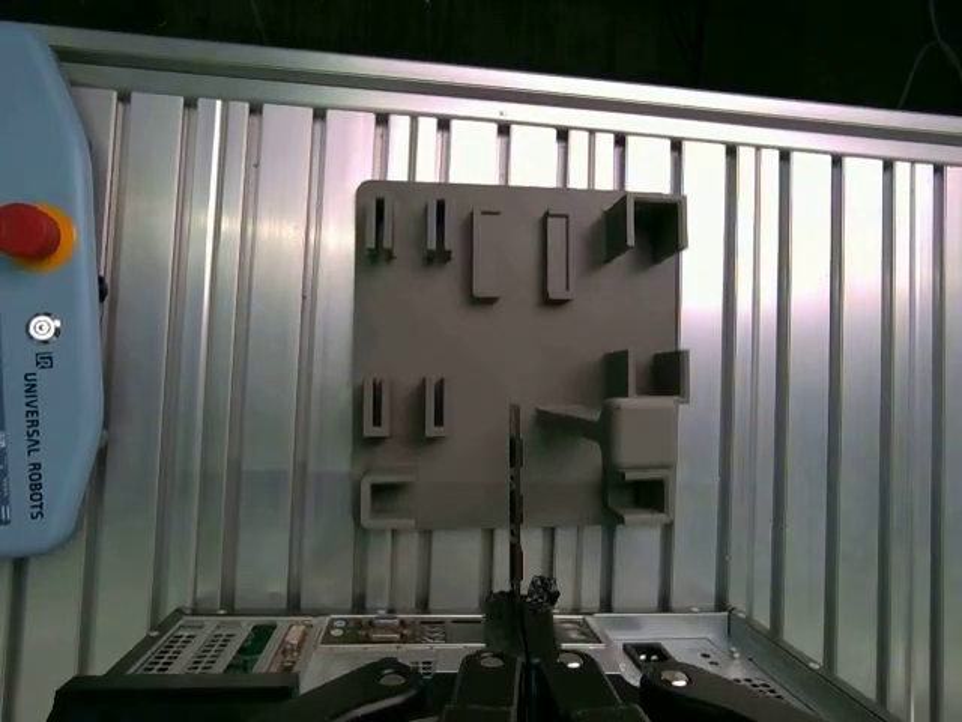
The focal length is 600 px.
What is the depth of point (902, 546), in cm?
40.7
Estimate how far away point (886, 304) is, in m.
0.41
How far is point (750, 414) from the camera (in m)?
0.40
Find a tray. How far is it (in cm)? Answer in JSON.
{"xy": [511, 316], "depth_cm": 37.7}
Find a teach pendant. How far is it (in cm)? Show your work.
Location: (45, 301)
Edge pixels: (51, 53), (51, 549)
Size in pixels = 549 − 53 = 496 px
Real size ≈ 27.4 cm
Depth = focal length × real size / size in pixels = 600 × 27.4 / 496 = 33.1 cm
